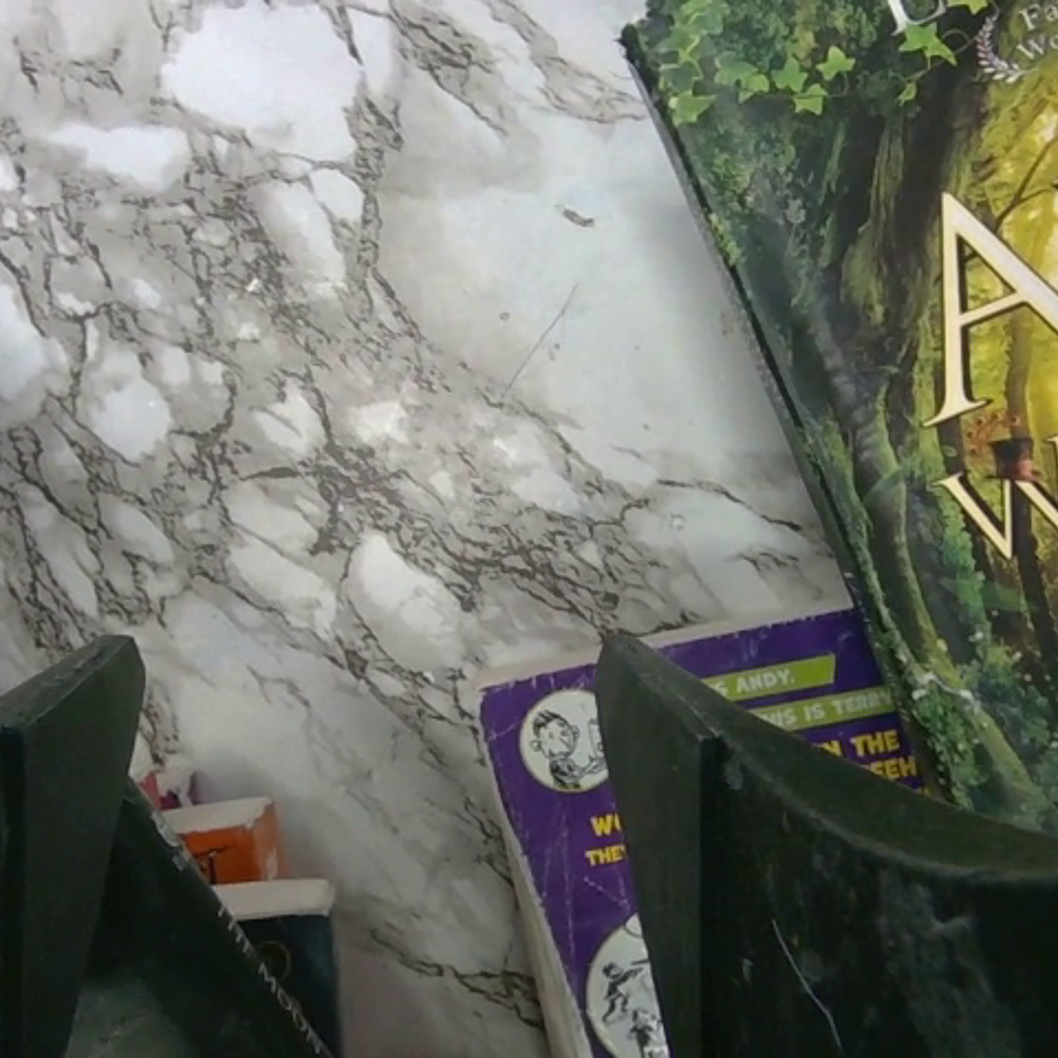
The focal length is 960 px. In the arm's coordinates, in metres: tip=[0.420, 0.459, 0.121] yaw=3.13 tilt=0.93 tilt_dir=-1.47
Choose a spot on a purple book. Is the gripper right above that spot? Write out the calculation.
Purple book: at (787, 662)
Going straight down, the gripper lands at: (436, 624)
Gap right in the picture ≈ 0.081 m
Gap up in the picture ≈ -0.008 m
Picture right, in the arm's axes = (cos(yaw), sin(yaw)) = (cos(3.13), sin(3.13)) = (-1.000, 0.012)
Picture up, in the arm's axes = (-sin(yaw), cos(yaw)) = (-0.012, -1.000)
Move = gap right × picture right + gap up × picture up = 0.081 × (-1.000, 0.012) + (-0.008) × (-0.012, -1.000) = (-0.081, 0.009) m
Goal = tip + move = (0.420, 0.459) + (-0.081, 0.009) = (0.339, 0.468) m
Length of the move = √((-0.081)² + 0.009²) = 0.081 m
Lined up (within 0.02 m)? 0.081 ≥ 0.02, so no
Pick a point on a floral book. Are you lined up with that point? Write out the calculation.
Floral book: at (1015, 181)
Going straight down, the gripper lands at: (436, 624)
Gap right in the picture ≈ 0.105 m
Gap up in the picture ≈ 0.075 m
Picture right, in the arm's axes = (cos(yaw), sin(yaw)) = (cos(3.13), sin(3.13)) = (-1.000, 0.012)
Picture up, in the arm's axes = (-sin(yaw), cos(yaw)) = (-0.012, -1.000)
Move = gap right × picture right + gap up × picture up = 0.105 × (-1.000, 0.012) + 0.075 × (-0.012, -1.000) = (-0.106, -0.074) m
Goal = tip + move = (0.420, 0.459) + (-0.106, -0.074) = (0.314, 0.385) m
Length of the move = √((-0.106)² + (-0.074)²) = 0.129 m
Lined up (within 0.02 m)? 0.129 ≥ 0.02, so no
